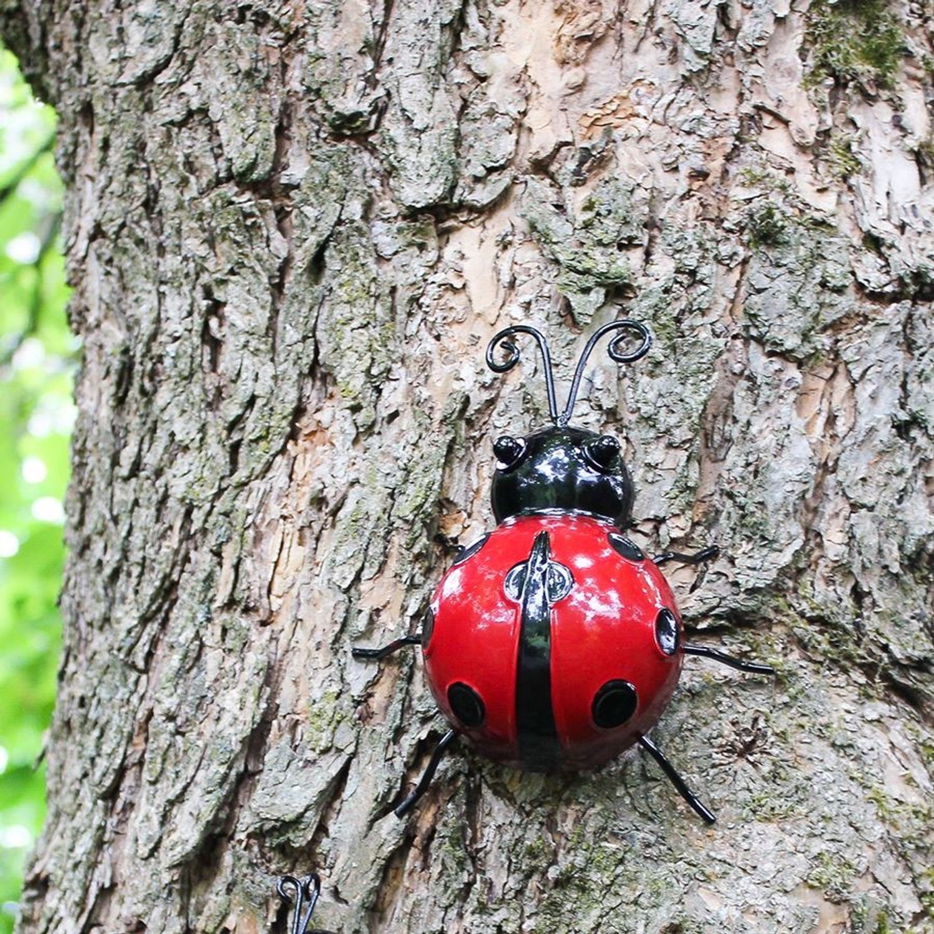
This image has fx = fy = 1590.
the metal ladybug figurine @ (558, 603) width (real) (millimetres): 144
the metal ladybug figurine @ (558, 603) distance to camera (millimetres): 544
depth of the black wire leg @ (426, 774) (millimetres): 569
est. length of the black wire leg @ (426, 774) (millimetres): 36
